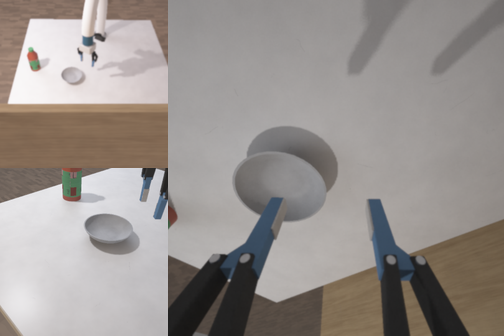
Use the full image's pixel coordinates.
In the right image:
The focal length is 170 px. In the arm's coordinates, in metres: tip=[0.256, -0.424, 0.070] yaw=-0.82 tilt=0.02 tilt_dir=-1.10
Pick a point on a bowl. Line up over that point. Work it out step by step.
Bowl: pixel (279, 182)
Where the gripper would land: (330, 142)
Offset right in the picture ≈ -0.074 m
Offset up in the picture ≈ -0.062 m
Picture right, in the arm's axes = (cos(yaw), sin(yaw)) = (cos(-0.82), sin(-0.82)) = (0.682, -0.731)
Picture up, in the arm's axes = (-sin(yaw), cos(yaw)) = (0.731, 0.682)
Move = offset right * picture right + offset up * picture up = -0.074 * (0.682, -0.731) + (-0.062) * (0.731, 0.682) = (-0.096, 0.012) m
Goal = tip + move = (0.256, -0.424) + (-0.096, 0.012) = (0.160, -0.412) m
Distance to move = sqrt((-0.096)^2 + 0.012^2) = 0.097 m
Lined up before the move (within 0.02 m)? 0.097 >= 0.02, so no
